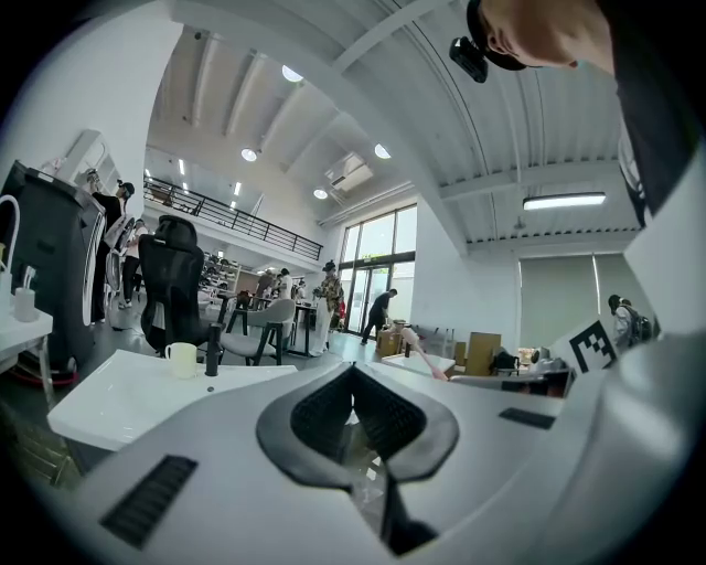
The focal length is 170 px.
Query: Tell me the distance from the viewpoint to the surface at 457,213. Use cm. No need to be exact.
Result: 235 cm
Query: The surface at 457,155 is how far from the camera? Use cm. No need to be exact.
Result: 140 cm
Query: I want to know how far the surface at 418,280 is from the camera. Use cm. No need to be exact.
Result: 399 cm
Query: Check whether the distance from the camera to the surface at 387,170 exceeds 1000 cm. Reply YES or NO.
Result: NO
